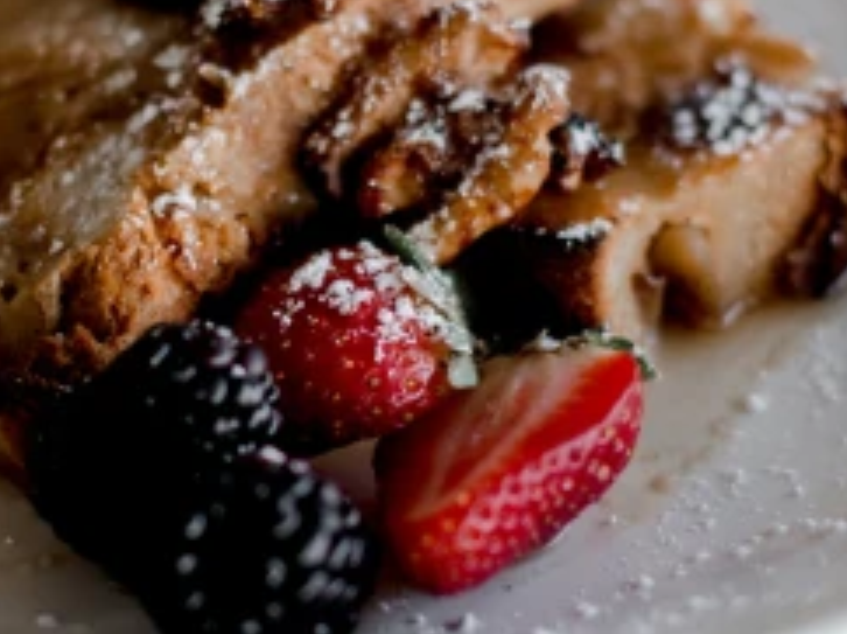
Query: Estimate the physical length of the sliced strawberry near x=509, y=464 from the picture. (Unit: mm) Answer in JSON.
Result: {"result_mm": 34}
Query: The blackberry near x=148, y=436 length? (Unit: mm) Answer in JSON.
Result: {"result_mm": 30}
Query: depth from camera for the blackberry near x=148, y=436
(Unit: mm) Answer in JSON.
Result: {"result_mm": 440}
